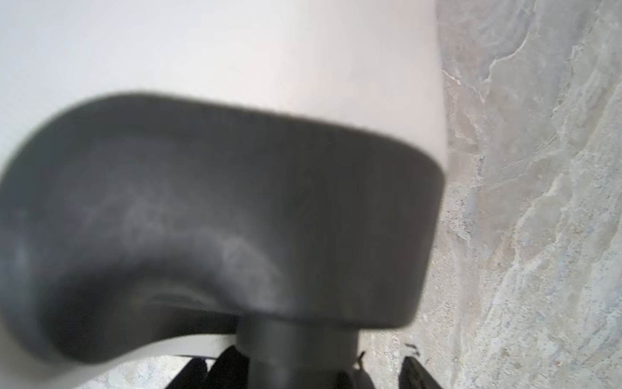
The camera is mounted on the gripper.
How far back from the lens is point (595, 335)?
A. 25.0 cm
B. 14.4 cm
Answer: A. 25.0 cm
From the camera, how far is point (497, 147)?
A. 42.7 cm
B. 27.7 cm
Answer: B. 27.7 cm
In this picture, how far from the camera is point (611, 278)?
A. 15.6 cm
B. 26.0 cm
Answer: B. 26.0 cm
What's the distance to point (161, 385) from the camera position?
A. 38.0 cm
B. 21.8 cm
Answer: B. 21.8 cm
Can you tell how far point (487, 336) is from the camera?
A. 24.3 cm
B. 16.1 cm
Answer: A. 24.3 cm
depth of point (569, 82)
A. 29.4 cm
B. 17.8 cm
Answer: A. 29.4 cm
